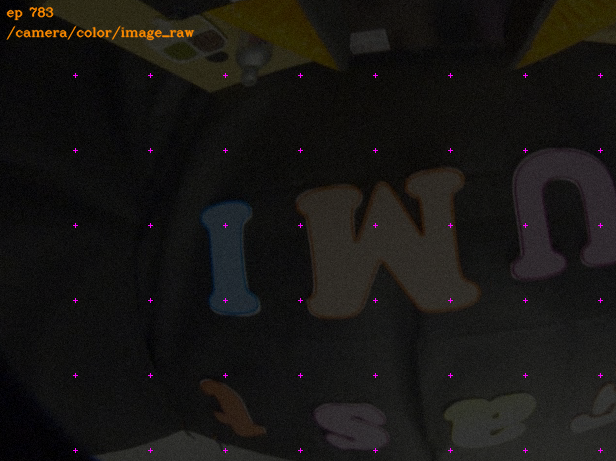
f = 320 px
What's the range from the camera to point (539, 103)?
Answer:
Somewhere near 46.4 cm.
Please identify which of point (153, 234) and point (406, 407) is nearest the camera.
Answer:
Looks like point (406, 407).
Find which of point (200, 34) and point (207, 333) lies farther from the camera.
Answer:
Point (207, 333) is more distant.
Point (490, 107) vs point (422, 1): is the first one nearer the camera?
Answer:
no
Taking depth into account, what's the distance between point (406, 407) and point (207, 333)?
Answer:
Roughly 55.2 cm.
